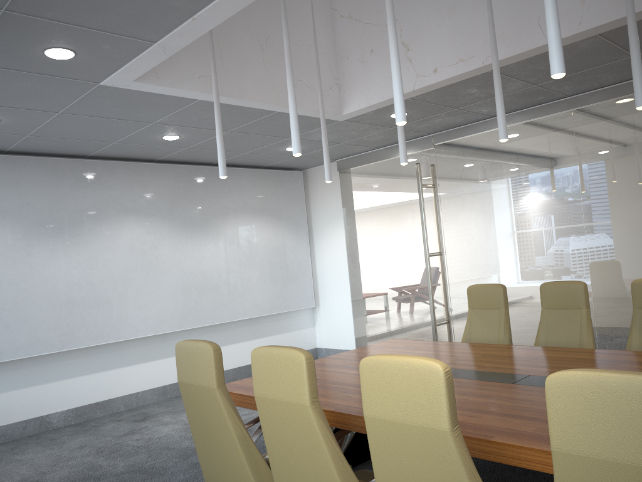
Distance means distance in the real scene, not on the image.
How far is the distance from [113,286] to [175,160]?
2.10 metres

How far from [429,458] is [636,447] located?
2.60 ft

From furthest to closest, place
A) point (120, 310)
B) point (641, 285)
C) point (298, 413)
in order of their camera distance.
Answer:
point (120, 310) → point (641, 285) → point (298, 413)

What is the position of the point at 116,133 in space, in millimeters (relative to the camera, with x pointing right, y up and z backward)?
(-2381, 1251, -6467)

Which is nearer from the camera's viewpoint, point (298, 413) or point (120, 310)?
point (298, 413)

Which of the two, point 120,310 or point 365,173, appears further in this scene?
point 365,173

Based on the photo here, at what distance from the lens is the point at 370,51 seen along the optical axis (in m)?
6.22

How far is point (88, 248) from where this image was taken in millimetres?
7346

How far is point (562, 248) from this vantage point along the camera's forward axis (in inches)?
273

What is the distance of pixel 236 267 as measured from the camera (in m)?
8.96

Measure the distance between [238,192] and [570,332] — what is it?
5656 millimetres

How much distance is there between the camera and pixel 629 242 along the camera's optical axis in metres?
6.40

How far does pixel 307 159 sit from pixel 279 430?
6825 millimetres

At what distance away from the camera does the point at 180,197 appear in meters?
8.36

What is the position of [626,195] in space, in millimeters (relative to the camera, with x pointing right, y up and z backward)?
(3508, 523, -6394)

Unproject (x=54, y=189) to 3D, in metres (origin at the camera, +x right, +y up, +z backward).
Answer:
(-3.41, 0.65, -7.11)

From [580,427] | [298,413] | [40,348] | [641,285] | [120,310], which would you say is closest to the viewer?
[580,427]

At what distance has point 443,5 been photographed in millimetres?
5520

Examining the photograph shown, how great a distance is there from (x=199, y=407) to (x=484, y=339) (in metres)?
3.34

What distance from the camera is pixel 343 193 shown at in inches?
378

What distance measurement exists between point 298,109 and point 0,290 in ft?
13.5

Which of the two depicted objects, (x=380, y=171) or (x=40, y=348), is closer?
(x=40, y=348)

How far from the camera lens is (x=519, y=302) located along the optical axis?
738 centimetres
